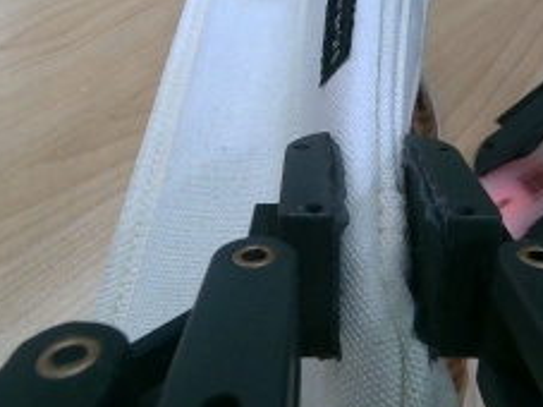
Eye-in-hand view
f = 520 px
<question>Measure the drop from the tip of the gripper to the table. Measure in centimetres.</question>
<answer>~8.4 centimetres.</answer>
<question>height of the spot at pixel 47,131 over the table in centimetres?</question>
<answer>~0.0 centimetres.</answer>
